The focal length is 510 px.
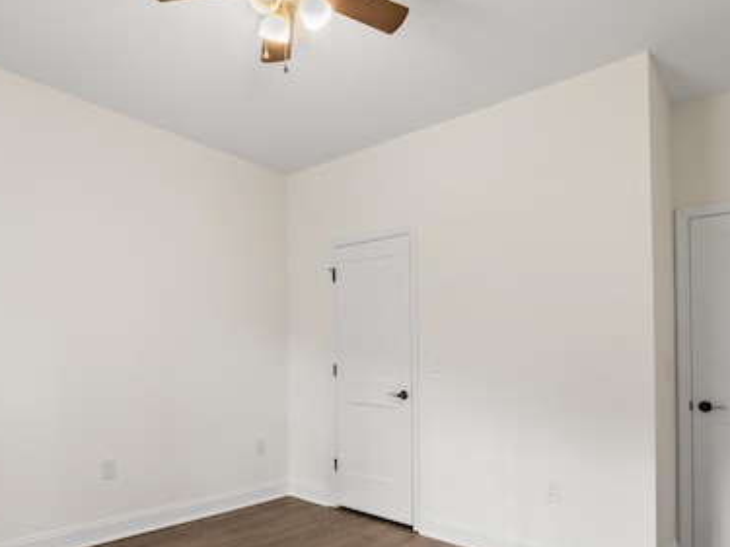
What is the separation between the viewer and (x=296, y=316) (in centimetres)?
447

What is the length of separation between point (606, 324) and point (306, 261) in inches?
97.8

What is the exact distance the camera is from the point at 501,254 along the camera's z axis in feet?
10.7

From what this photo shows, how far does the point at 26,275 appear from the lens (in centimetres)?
297

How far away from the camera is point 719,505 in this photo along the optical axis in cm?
291

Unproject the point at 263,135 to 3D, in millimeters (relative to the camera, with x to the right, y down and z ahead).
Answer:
(-748, -985, 3832)

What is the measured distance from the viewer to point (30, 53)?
283cm

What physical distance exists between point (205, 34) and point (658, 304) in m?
2.71

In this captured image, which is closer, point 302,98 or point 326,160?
point 302,98

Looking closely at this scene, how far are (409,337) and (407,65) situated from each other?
69.0 inches

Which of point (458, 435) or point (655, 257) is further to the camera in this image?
point (458, 435)

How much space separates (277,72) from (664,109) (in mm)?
2267

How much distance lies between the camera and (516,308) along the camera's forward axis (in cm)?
314

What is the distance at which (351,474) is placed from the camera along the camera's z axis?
3.87 meters

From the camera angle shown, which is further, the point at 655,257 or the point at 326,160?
the point at 326,160

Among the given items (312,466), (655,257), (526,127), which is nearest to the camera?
(655,257)

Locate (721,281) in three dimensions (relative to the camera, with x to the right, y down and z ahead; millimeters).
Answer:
(2074, 66, 3066)

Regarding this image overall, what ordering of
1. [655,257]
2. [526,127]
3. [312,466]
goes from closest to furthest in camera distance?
[655,257] < [526,127] < [312,466]

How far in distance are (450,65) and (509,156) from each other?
0.69 metres

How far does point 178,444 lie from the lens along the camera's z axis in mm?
3558

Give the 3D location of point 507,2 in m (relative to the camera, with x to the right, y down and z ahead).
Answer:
(0.63, -1.19, 2.45)

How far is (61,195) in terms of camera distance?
126 inches

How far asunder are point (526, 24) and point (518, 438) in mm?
2226
